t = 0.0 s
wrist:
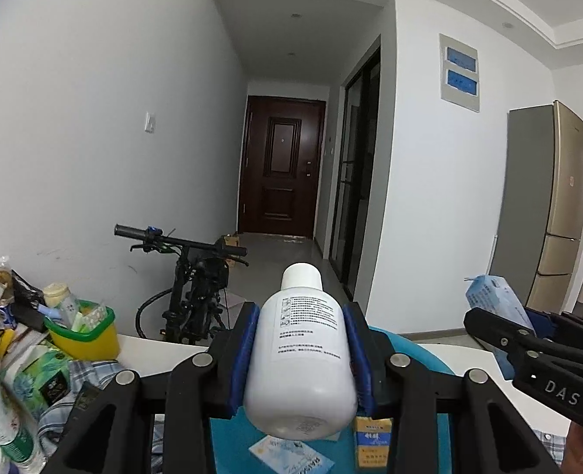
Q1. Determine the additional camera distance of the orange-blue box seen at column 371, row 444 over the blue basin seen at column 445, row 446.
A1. 5.6 centimeters

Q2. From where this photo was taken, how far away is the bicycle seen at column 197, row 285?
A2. 128.1 centimeters

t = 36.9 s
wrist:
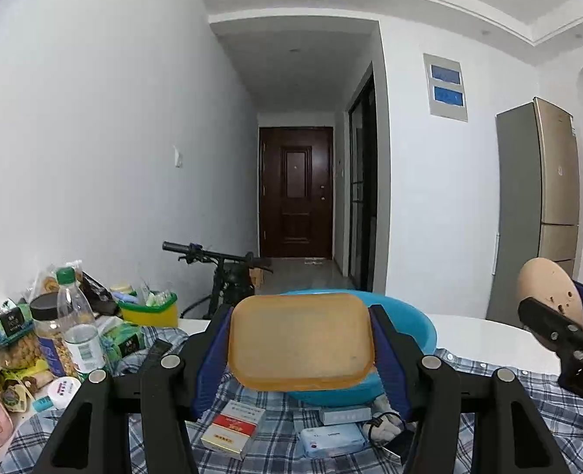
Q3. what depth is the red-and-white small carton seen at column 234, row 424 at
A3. 28.2 centimeters

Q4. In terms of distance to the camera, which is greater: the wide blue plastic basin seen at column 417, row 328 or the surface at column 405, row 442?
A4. the wide blue plastic basin seen at column 417, row 328

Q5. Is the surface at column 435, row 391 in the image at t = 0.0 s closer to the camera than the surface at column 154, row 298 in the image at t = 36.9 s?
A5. yes

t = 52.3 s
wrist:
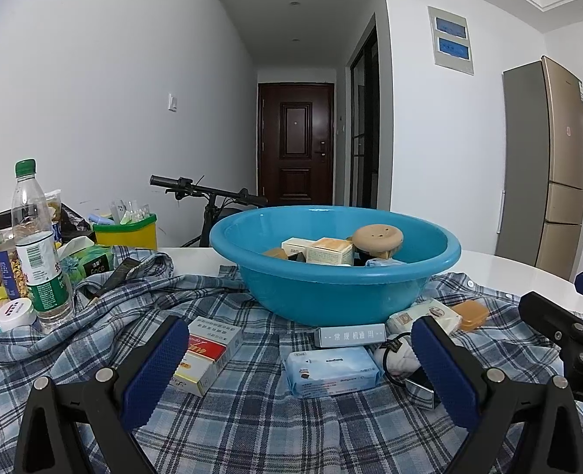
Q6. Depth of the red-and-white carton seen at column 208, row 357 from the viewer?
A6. 21.5 centimeters

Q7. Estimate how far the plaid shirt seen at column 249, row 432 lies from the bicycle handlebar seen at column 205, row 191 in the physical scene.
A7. 87.1 centimeters

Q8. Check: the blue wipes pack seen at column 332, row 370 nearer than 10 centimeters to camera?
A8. no

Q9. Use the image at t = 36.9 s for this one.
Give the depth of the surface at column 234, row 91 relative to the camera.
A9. 247.1 centimeters

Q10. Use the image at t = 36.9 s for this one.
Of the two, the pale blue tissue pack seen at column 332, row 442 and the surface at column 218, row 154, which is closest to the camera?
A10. the pale blue tissue pack seen at column 332, row 442

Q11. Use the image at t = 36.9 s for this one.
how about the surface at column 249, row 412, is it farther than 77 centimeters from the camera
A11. no

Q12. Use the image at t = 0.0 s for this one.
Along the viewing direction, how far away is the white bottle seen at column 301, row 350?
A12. 8.2 centimeters

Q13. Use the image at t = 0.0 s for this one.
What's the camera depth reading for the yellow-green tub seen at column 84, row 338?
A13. 29.7 centimeters

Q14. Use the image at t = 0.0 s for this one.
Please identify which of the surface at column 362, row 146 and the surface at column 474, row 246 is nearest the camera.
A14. the surface at column 474, row 246

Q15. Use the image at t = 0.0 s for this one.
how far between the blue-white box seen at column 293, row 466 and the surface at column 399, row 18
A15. 198.3 centimeters

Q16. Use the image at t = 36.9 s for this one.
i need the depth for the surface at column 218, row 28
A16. 153.5 centimeters

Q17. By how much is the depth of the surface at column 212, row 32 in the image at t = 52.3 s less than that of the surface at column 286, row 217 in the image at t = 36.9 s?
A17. 277.6 centimeters

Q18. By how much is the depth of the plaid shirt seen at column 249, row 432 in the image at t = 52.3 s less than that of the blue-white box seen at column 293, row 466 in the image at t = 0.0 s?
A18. 5.7 centimeters

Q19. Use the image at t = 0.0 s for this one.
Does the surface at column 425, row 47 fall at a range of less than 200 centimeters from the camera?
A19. yes

